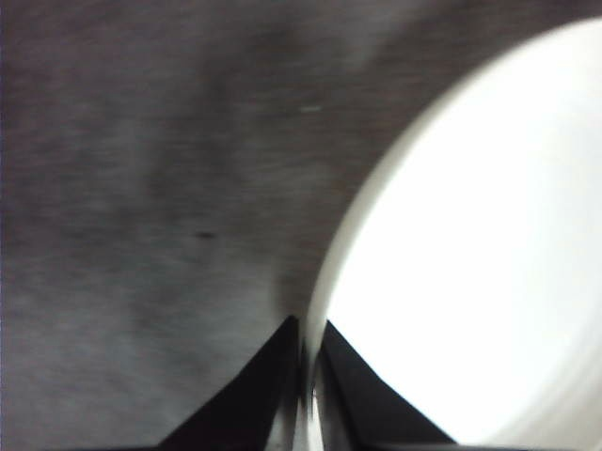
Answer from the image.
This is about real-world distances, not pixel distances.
[request] Judging from the image, how far is pixel x=229, y=283 from pixel x=555, y=390? A rough figure will do.
[reply] 144 mm
[request] Judging from the image, how far is pixel x=512, y=169 from the white plate at x=470, y=264? A rough figure will do.
[reply] 33 mm
[request] Judging from the image, how far is pixel x=48, y=23 from pixel x=424, y=161? A rough figure will do.
[reply] 101 mm
